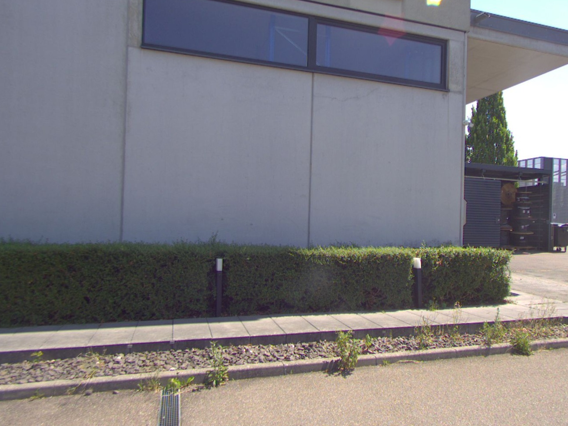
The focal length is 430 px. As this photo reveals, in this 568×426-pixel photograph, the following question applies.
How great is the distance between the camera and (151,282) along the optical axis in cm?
541

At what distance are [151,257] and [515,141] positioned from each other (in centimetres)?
2342

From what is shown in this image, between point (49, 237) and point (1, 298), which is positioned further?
point (49, 237)

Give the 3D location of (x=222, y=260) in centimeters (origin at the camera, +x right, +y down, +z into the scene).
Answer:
(-80, 60, 570)

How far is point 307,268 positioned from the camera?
5929mm

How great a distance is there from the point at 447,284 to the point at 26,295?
18.4 feet

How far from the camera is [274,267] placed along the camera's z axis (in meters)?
5.77

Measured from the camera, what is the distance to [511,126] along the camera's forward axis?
23587 millimetres

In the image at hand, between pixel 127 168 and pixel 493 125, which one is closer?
pixel 127 168

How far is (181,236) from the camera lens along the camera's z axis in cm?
666

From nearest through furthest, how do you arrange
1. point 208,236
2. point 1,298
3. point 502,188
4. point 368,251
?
point 1,298
point 368,251
point 208,236
point 502,188

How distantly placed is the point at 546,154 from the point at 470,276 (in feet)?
181

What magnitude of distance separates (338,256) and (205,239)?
83.9 inches

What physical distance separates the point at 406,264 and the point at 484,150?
19.5 metres

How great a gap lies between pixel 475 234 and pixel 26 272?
53.5ft

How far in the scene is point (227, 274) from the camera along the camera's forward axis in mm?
5780

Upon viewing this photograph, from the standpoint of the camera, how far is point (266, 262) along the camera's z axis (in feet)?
18.9

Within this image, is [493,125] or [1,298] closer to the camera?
[1,298]

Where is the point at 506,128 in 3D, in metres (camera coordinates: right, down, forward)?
(12.14, -4.44, 22.91)

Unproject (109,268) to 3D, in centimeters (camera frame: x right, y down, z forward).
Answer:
(-210, 65, 535)

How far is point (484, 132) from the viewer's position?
23076 millimetres

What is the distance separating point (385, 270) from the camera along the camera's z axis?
244 inches

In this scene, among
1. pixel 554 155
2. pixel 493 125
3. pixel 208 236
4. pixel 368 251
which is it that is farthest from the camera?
pixel 554 155
